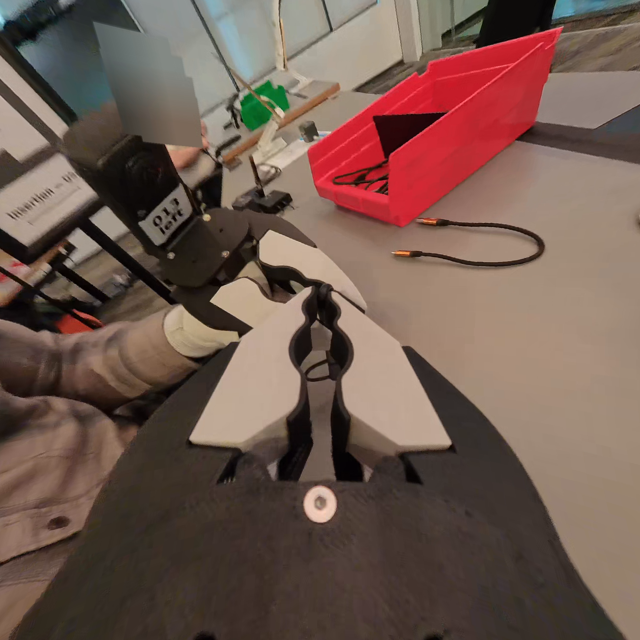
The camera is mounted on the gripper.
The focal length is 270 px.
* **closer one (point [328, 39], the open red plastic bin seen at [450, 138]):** the open red plastic bin seen at [450, 138]
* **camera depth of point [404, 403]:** 7.4 cm
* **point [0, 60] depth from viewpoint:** 39.8 cm
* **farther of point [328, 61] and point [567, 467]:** point [328, 61]
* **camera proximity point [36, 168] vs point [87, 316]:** point [36, 168]
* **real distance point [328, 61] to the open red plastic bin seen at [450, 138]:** 505.5 cm
